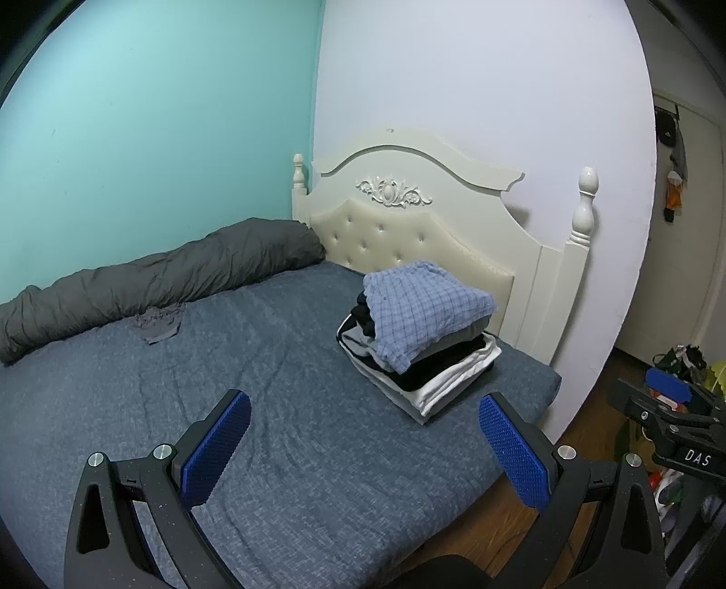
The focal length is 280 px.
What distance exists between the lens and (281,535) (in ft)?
1.024

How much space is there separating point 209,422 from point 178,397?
649 mm

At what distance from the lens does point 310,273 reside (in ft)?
4.004

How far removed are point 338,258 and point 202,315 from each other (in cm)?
65.7

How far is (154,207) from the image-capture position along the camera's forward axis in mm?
962

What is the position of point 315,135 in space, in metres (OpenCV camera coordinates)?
(-0.249, -0.944, 1.318)

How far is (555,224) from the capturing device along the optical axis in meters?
0.633

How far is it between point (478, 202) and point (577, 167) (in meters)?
0.337

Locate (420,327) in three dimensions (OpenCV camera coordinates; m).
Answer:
(0.098, 0.036, 0.444)

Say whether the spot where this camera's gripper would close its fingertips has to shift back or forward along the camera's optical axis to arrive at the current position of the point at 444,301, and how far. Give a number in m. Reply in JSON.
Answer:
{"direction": "forward", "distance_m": 0.341}

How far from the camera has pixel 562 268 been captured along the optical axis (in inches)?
22.62

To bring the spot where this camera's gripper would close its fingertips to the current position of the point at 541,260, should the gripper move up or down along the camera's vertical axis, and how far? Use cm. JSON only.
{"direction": "up", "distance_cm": 15.5}

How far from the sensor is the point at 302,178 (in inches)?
54.06

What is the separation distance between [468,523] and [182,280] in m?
1.368

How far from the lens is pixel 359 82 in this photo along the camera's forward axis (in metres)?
0.975

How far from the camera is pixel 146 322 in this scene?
0.796 m

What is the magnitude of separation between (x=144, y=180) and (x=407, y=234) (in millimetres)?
1188

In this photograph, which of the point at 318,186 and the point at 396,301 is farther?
the point at 318,186

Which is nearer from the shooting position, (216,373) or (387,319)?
(387,319)

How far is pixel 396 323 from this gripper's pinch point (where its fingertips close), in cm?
32.0

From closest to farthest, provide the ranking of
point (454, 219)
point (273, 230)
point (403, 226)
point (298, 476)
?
point (298, 476), point (454, 219), point (403, 226), point (273, 230)

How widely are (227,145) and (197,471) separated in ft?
4.773

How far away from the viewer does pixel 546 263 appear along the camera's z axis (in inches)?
24.42

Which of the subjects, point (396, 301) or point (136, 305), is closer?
point (396, 301)

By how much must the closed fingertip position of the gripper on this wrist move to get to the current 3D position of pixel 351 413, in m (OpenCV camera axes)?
(-0.019, 0.205, 0.449)

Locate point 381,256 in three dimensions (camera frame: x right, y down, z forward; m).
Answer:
(0.082, -0.189, 1.066)

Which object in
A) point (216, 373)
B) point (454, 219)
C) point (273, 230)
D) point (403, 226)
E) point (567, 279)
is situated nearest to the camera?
point (567, 279)
